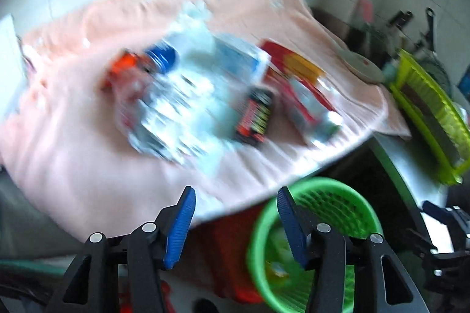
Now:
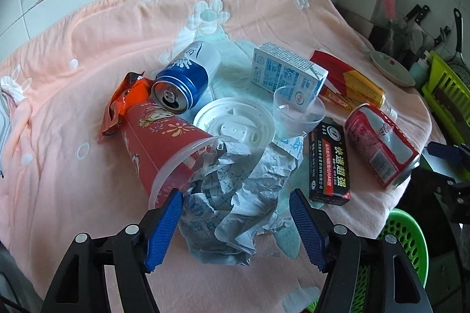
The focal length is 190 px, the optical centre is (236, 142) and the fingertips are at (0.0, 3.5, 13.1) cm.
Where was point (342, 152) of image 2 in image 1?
[268, 112]
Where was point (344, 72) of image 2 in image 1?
[284, 54]
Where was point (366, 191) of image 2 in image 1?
[285, 142]
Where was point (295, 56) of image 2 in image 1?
[244, 43]
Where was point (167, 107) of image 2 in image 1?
[144, 72]
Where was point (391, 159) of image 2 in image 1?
[304, 114]
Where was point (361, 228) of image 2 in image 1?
[270, 166]
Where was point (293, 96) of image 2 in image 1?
[239, 72]
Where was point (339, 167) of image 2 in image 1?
[260, 120]
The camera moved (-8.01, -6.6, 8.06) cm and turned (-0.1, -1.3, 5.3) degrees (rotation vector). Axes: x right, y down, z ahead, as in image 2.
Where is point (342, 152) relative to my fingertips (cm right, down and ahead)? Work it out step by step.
Match in image 1: (268, 112)
Lens distortion: too large to triangulate
Depth by eye ≈ 20.3 cm
Right of the camera ≈ 12.7 cm
Down from the camera ≈ 1.2 cm
From the fingertips = (right, down, depth) - fingertips = (12.7, 1.2, 20.3) - (0.0, 3.5, 13.1) = (12.7, -2.3, 7.2) cm
Would the fingertips close on that exact spot? no
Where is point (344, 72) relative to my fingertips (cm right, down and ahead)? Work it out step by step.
Match in image 1: (284, 54)
Lens distortion: too large to triangulate
Depth by eye ≈ 24.1 cm
Right of the camera ≈ 16.5 cm
Down from the camera ≈ -10.7 cm
From the fingertips = (right, down, depth) - fingertips = (16.5, -10.7, 24.1) - (0.0, 3.5, 13.1) = (16.5, -14.2, 11.0) cm
Would the fingertips close on that exact spot? no
